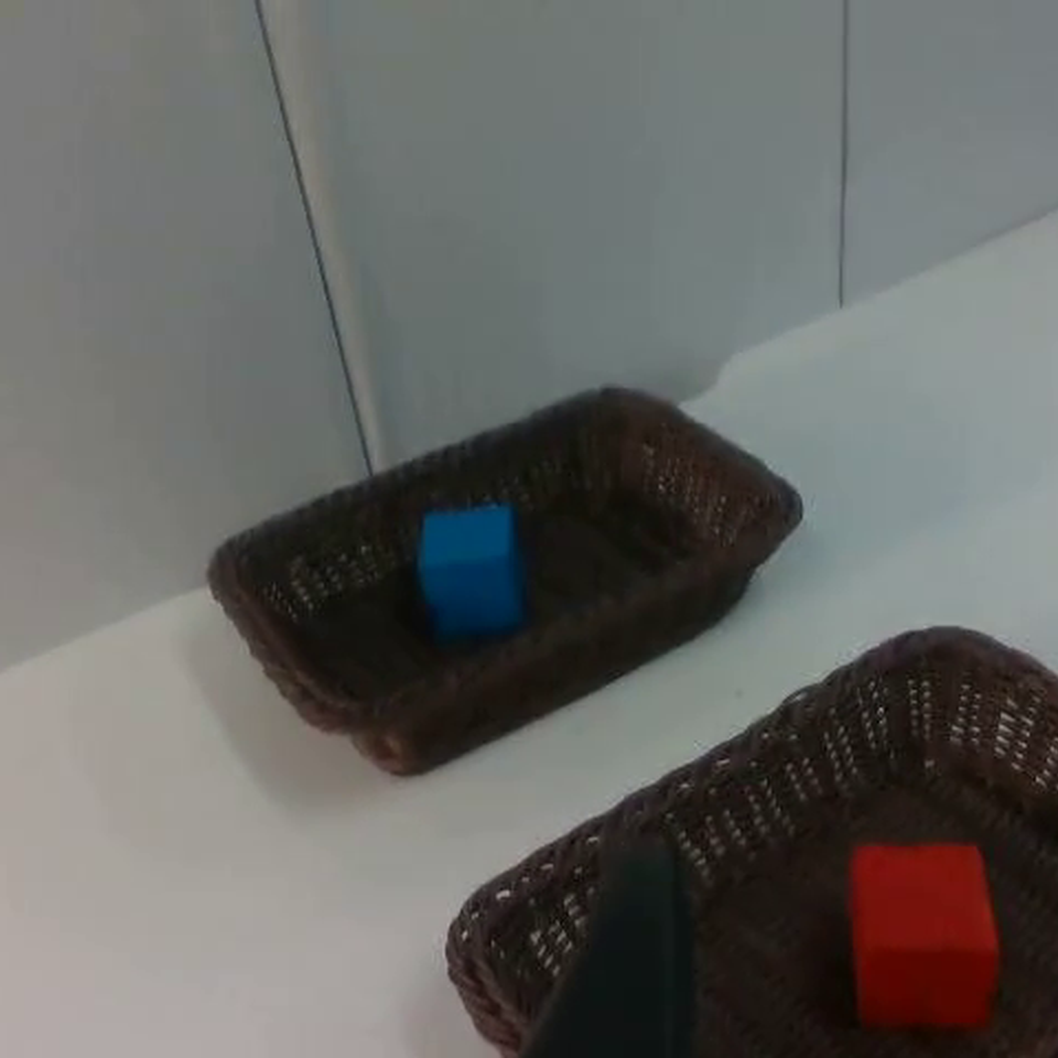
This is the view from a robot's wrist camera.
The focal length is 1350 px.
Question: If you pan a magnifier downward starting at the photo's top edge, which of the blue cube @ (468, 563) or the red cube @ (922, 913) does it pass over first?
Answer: the blue cube

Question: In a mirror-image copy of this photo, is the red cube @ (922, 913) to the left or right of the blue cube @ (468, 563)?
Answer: left

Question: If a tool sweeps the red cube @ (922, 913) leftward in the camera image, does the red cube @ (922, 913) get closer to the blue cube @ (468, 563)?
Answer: yes

